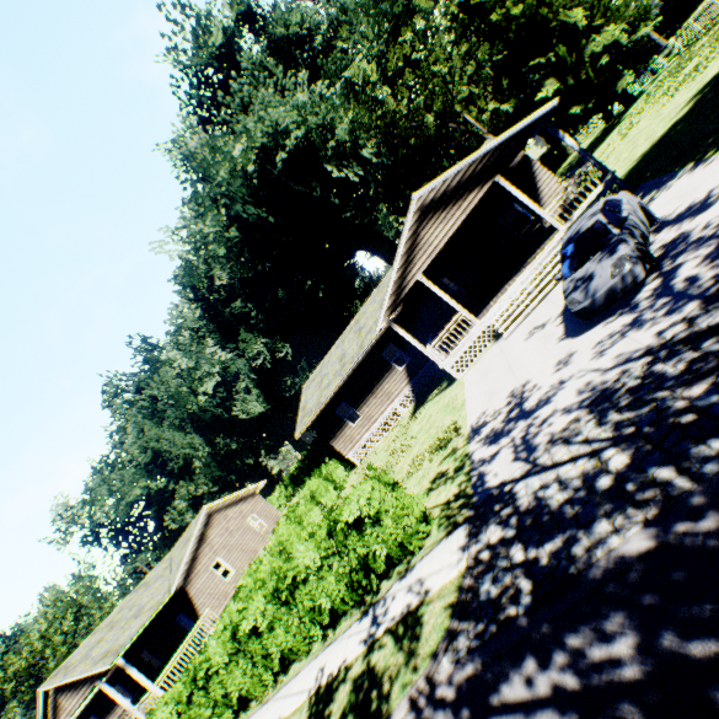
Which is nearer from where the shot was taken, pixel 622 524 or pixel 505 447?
pixel 622 524

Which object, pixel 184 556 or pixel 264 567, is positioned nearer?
pixel 264 567

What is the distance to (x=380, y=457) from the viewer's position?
21931mm

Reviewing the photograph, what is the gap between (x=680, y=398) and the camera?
544 centimetres

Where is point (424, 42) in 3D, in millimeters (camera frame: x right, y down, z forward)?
(5870, -28491, 35221)

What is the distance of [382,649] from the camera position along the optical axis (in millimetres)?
7635

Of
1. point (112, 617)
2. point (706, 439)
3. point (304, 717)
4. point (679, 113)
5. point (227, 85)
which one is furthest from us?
point (227, 85)

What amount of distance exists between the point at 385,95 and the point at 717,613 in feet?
110

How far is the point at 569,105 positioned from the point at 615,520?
1585 inches

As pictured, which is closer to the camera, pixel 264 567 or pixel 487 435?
pixel 487 435

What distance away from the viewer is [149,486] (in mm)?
71024

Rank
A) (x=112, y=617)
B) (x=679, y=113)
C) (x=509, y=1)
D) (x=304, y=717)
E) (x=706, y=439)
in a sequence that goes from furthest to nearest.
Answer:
(x=509, y=1)
(x=112, y=617)
(x=679, y=113)
(x=304, y=717)
(x=706, y=439)

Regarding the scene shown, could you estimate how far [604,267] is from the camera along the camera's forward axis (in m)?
8.99

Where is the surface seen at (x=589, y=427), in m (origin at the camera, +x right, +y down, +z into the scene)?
(4.08, 1.20, 6.92)

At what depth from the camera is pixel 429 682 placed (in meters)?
5.98

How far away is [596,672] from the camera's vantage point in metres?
3.96

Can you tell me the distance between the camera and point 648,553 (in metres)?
4.34

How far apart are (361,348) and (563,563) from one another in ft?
61.5

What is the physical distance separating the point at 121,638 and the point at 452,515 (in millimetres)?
22810

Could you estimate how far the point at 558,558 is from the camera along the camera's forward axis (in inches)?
213

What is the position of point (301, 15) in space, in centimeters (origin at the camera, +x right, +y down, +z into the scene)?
(-536, -3204, 3666)

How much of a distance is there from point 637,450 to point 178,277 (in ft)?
124

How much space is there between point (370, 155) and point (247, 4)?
17720mm
